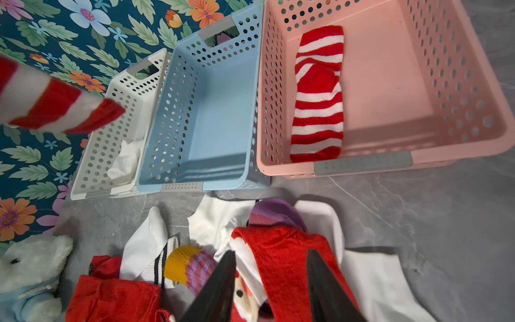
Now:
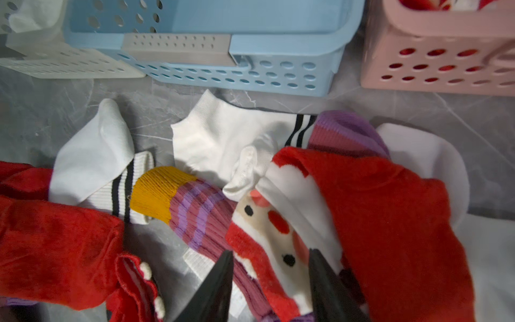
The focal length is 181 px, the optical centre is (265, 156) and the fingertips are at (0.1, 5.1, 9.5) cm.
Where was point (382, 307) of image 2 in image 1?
[283, 318]
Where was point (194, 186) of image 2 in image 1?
[198, 256]
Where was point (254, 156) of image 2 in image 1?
[227, 233]
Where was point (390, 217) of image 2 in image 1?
[287, 262]
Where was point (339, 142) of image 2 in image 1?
[262, 220]
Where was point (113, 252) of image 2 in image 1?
[154, 309]
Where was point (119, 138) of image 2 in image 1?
[159, 231]
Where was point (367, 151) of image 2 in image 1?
[277, 223]
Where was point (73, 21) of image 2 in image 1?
[140, 179]
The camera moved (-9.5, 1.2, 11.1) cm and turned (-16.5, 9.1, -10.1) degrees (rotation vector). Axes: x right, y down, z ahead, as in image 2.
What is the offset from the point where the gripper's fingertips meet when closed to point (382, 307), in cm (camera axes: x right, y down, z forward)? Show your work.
Same point in image 1: (283, 318)
Lens distortion: small
Without the rotation = (283, 318) rotated by (16.5, -9.1, 10.1) degrees = (234, 241)
Parallax in x = 234 − 382 = -148 px
Pixels from centre = 234 − 265 = -31 px
Depth = (focal length × move right − pixels from centre × move ahead) ÷ parallax = (181 × (-9.5) − (-31) × 11.1) ÷ (-148) = (-1719.5 − (-344.1)) ÷ (-148) = -1375.4 ÷ (-148) = 9.3 cm
Right of the camera ≈ 6.1 cm
Down from the camera ≈ 7.3 cm
From the fingertips = (right, down, depth) − fingertips = (6.1, 7.3, 9.3) − (0.1, 5.1, 9.5) = (6.0, 2.2, -0.2) cm
Between the fingers? no
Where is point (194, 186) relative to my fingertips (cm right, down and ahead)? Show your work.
Same point in image 1: (198, 256)
Lens distortion: small
Without the rotation = (198, 256) rotated by (16.5, -9.1, 10.1) degrees = (160, 186)
Parallax in x = 160 − 194 = -34 px
Pixels from centre = 160 − 265 = -105 px
Depth = (focal length × move right − pixels from centre × move ahead) ÷ parallax = (181 × (-9.5) − (-105) × 11.1) ÷ (-34) = (-1719.5 − (-1165.5)) ÷ (-34) = -554 ÷ (-34) = 16.3 cm
Right of the camera ≈ -6.4 cm
Down from the camera ≈ 2.5 cm
From the fingertips = (right, down, depth) − fingertips = (-6.4, 2.5, 16.3) − (0.1, 5.1, 9.5) = (-6.5, -2.6, 6.8) cm
Between the fingers? no
